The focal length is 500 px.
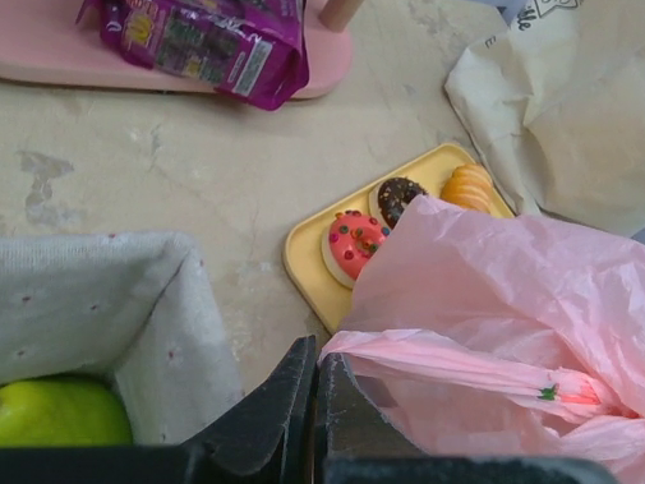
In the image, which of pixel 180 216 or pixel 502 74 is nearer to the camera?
pixel 180 216

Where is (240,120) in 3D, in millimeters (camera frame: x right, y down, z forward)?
(-73, -108, 454)

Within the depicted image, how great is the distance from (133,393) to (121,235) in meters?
0.100

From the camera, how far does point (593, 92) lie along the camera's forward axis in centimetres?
49.6

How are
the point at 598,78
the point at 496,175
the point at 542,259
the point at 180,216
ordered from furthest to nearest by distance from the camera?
the point at 496,175 → the point at 598,78 → the point at 180,216 → the point at 542,259

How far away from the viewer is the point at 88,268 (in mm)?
159

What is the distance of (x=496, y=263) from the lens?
0.232 meters

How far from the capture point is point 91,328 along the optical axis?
7.72 inches

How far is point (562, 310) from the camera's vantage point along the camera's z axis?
0.666 ft

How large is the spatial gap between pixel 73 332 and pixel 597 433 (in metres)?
0.205

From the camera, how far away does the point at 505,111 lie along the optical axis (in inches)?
24.23

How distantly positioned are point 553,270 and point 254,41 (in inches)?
10.59

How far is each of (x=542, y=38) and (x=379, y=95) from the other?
21.4 cm

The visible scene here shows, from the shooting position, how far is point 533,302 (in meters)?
0.212

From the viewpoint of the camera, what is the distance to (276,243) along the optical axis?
41.4cm

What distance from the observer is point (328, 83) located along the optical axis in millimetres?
495

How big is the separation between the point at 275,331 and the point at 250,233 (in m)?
0.083

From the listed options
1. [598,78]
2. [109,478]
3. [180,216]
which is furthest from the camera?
[598,78]

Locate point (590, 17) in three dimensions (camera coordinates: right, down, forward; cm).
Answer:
(30.5, -25.5, 56.0)

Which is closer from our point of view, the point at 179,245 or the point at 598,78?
the point at 179,245

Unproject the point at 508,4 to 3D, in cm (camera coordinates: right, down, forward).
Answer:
(33.0, -42.0, 88.2)

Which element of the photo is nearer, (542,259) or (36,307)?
(36,307)

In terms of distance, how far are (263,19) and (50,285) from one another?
0.288 metres
